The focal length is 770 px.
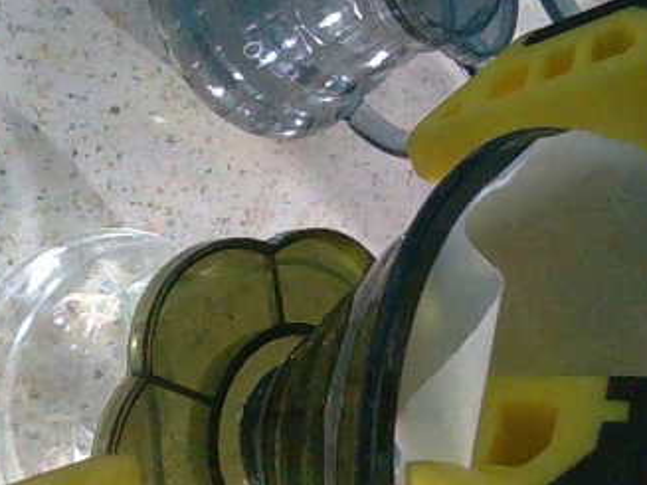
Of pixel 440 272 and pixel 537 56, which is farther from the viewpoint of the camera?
pixel 537 56

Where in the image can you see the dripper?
(289,396)

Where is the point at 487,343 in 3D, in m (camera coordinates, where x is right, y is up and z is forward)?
(0.021, -0.013, 0.102)

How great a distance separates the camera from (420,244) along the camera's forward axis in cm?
10.1

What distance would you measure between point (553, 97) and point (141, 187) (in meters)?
0.152

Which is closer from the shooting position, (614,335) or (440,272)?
(440,272)

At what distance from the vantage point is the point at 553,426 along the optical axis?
114mm

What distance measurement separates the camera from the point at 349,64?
255 millimetres

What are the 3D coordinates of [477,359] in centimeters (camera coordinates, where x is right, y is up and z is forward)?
(1.9, -1.5, 10.0)

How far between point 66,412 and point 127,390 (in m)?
0.100

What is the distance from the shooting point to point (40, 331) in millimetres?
237

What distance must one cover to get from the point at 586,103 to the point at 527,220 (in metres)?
0.051

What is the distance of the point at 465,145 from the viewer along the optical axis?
0.597 ft

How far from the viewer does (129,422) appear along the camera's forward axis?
0.489 feet

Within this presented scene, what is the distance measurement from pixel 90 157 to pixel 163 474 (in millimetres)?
135

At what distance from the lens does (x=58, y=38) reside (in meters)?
0.249

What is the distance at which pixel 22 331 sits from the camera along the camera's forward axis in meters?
0.233

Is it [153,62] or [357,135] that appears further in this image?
[357,135]
